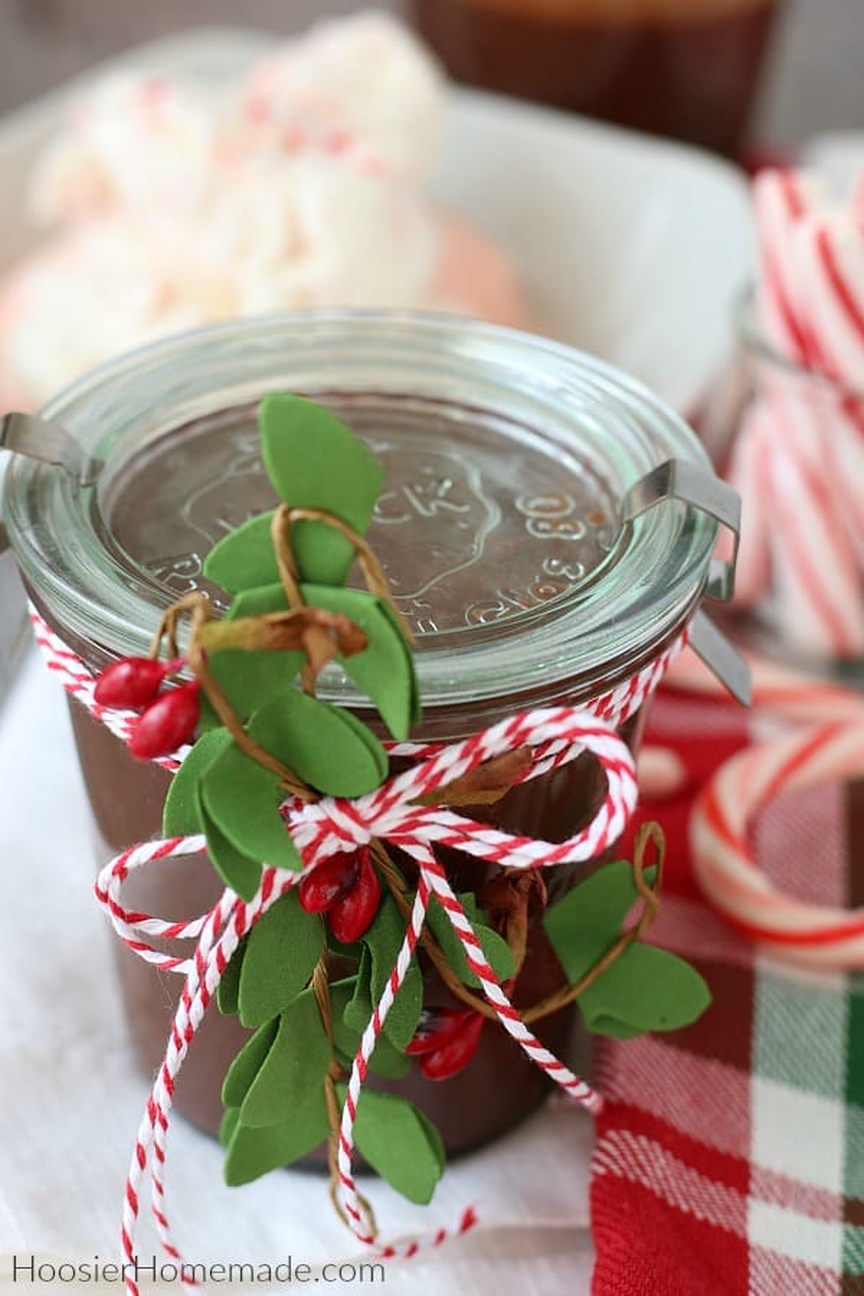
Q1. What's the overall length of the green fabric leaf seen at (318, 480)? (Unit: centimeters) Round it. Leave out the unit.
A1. 2

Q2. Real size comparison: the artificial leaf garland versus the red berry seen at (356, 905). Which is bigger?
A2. artificial leaf garland

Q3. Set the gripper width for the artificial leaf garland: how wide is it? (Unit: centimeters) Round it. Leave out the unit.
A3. 5

